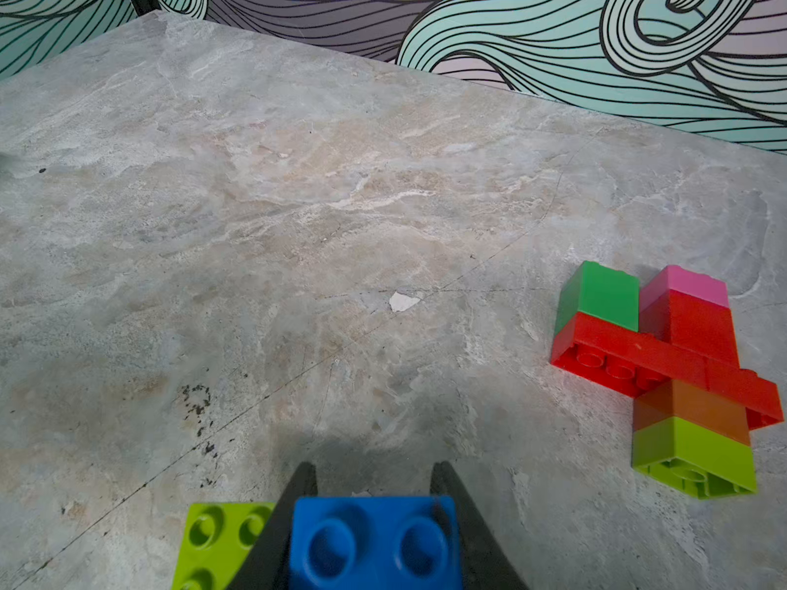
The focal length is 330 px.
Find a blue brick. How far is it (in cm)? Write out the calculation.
Pixel: (363, 544)
Endpoints: (291, 543), (459, 543)
Apparent span = 459 − 291 = 168 px
Physical span ≈ 3.3 cm
Distance from the camera = focal length × physical span ÷ apparent span = 330 × 3.3 ÷ 168 = 6.5 cm
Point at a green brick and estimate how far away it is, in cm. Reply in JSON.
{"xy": [694, 459], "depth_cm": 15.4}
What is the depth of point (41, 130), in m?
0.336
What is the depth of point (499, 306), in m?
0.234
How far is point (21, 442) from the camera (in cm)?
17.8
